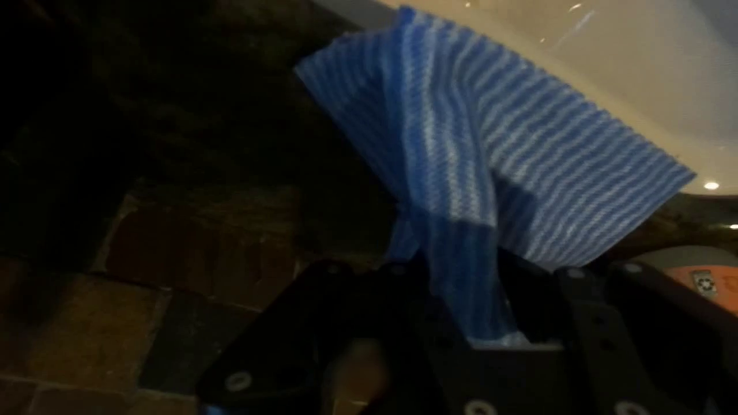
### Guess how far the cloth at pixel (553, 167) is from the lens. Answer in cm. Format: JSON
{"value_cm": 15.4}

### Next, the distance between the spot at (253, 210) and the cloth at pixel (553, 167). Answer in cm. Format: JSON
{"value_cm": 15.6}

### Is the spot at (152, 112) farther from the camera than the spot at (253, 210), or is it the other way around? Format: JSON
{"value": "spot at (253, 210)"}

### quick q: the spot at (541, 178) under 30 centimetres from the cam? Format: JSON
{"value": true}

